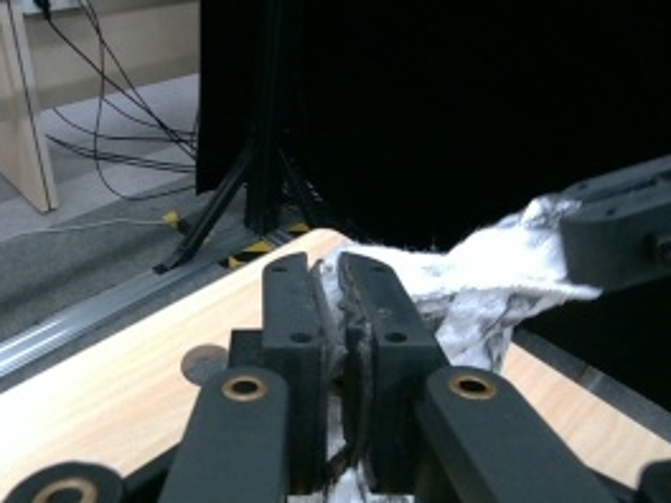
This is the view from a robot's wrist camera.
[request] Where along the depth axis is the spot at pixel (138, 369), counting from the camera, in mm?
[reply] It's roughly 472 mm from the lens.
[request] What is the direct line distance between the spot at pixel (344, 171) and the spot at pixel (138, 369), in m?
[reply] Best guess: 1.051 m.
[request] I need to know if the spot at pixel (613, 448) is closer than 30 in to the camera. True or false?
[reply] True
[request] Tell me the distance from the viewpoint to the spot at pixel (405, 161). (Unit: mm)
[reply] The depth is 1310 mm.
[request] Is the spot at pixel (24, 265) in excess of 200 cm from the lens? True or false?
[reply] False
